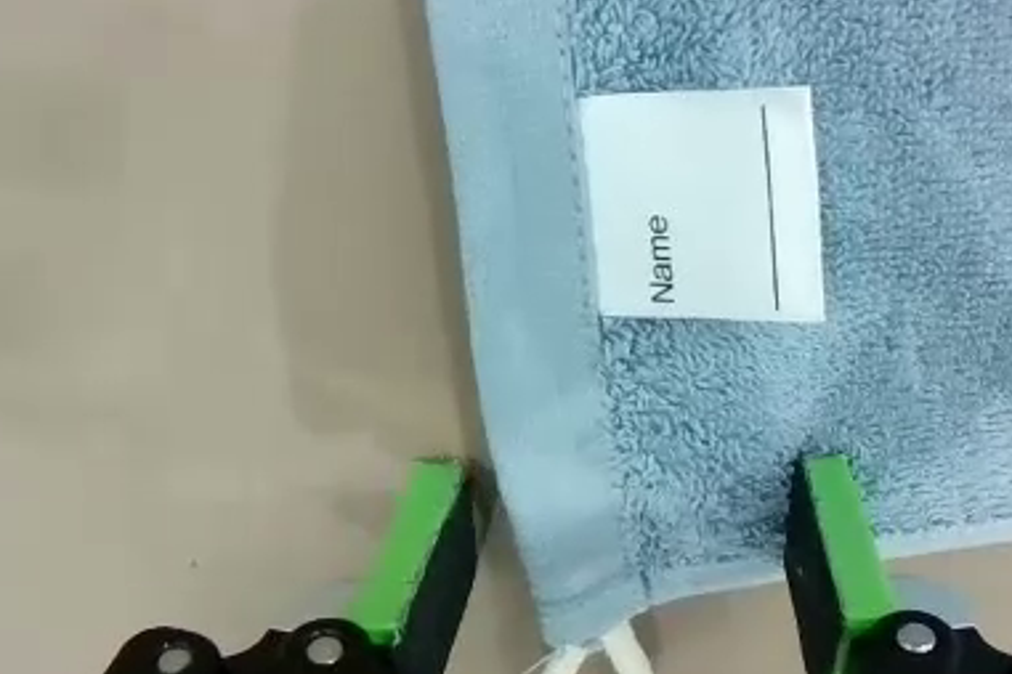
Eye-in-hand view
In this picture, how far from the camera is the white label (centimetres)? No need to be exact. 13 centimetres.
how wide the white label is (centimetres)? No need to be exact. 3 centimetres.
